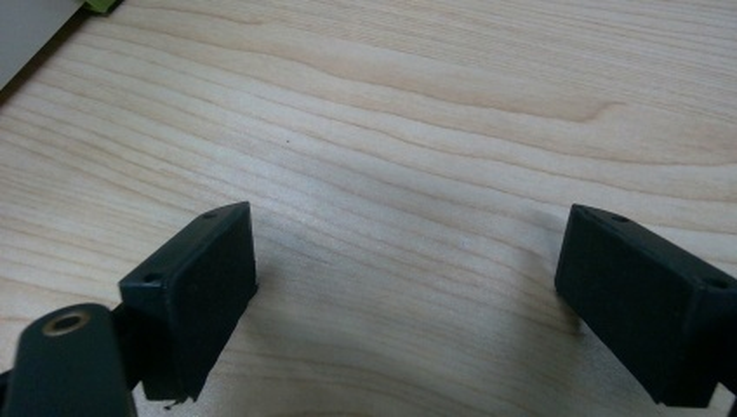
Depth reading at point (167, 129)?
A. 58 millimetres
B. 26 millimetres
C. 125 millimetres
C
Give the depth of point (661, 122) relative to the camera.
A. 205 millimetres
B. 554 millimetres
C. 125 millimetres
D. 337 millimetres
C
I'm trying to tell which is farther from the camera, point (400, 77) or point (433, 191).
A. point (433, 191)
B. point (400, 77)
B
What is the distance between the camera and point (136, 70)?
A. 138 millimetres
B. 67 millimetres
A
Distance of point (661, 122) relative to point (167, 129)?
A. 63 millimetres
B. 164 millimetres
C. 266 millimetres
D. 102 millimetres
B
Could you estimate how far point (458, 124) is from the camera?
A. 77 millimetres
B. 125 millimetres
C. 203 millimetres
B
